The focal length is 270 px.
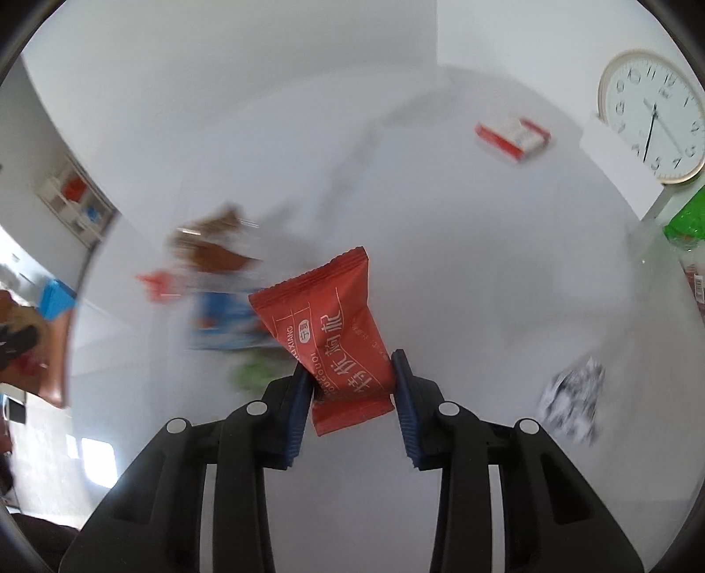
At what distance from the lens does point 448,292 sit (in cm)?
22.3

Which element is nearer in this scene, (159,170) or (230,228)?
(230,228)

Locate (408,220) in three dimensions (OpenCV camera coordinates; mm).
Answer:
(57, -71, 263)

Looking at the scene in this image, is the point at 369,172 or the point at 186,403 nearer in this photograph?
the point at 186,403

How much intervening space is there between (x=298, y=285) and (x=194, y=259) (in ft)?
0.50

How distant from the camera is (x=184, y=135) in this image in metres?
0.65

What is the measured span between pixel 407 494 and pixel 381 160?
35.2 cm

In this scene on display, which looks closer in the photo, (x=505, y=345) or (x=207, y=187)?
(x=505, y=345)

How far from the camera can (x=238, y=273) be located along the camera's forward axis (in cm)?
25.6

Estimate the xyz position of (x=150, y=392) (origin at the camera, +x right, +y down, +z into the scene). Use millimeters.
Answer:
(-207, 104, 207)

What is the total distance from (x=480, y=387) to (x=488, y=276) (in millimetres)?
100

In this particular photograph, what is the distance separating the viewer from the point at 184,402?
20.1 centimetres

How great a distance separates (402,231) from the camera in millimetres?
258

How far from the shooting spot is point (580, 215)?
9.74 inches

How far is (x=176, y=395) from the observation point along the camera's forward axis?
0.20 metres

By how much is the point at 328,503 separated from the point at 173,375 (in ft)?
0.60

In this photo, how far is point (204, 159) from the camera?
38.4cm
